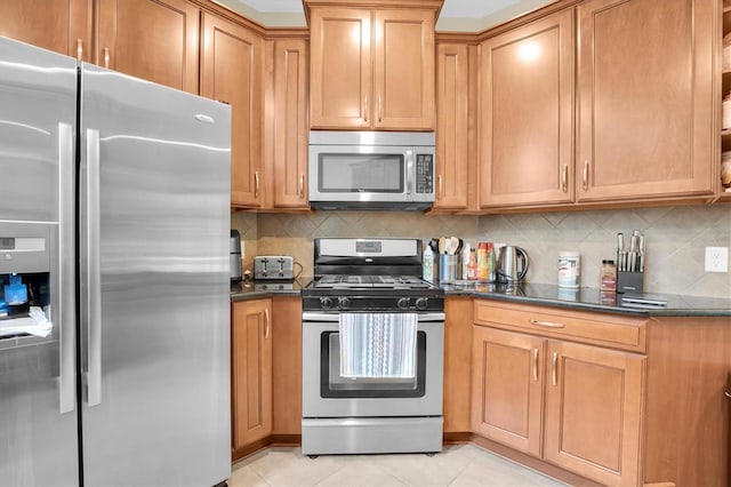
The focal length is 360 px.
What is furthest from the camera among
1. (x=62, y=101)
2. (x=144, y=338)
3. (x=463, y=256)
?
(x=463, y=256)

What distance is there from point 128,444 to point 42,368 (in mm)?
420

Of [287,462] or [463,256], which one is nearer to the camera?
[287,462]

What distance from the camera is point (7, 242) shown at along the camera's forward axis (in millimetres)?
1065

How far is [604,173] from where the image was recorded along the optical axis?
1797 mm

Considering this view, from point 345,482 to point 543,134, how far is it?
82.0 inches

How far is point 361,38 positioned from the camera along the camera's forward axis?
2096 mm

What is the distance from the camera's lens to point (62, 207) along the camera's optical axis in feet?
3.74

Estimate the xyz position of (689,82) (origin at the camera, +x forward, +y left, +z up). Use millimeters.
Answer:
(1569, -1423, 705)

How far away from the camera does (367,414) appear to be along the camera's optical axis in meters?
1.90

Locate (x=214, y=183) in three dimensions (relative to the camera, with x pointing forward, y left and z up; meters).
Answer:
(1.55, 0.66, 0.26)

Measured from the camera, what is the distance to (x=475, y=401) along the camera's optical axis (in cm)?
198

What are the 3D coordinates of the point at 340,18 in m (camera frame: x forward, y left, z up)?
(2.09, 0.14, 1.31)

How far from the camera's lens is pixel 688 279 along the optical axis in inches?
71.9

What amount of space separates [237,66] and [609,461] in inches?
106

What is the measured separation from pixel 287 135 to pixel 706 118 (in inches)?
81.0

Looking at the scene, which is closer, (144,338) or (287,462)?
(144,338)

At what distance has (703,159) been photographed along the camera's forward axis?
1540 mm

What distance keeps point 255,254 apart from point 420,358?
4.41 ft

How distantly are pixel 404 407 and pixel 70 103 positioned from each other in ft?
6.31

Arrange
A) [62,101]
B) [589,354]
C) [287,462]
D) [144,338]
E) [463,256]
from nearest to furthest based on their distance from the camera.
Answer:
[62,101] → [144,338] → [589,354] → [287,462] → [463,256]

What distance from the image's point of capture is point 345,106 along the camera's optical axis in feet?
6.95

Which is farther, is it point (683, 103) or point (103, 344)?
point (683, 103)
